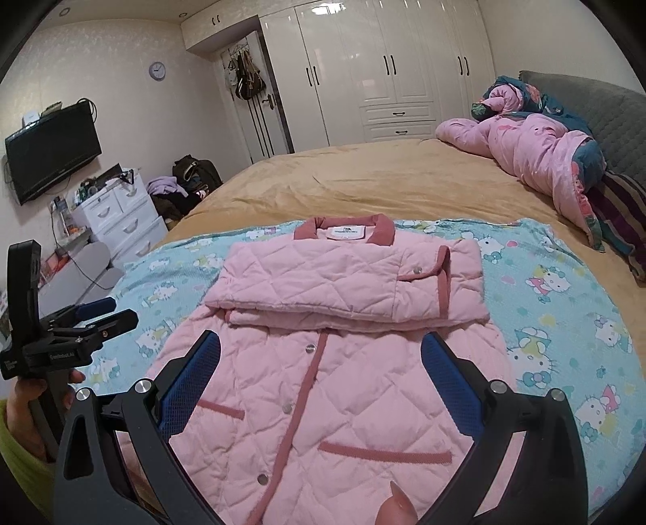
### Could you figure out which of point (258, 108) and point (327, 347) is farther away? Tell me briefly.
It's point (258, 108).

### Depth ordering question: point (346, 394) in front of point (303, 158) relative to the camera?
yes

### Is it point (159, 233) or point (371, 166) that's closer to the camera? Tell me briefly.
The closer one is point (371, 166).

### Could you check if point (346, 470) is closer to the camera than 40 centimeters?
yes

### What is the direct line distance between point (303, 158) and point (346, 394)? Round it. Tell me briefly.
approx 148 centimeters

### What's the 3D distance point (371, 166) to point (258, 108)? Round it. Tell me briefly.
Roughly 238 centimeters in a straight line.

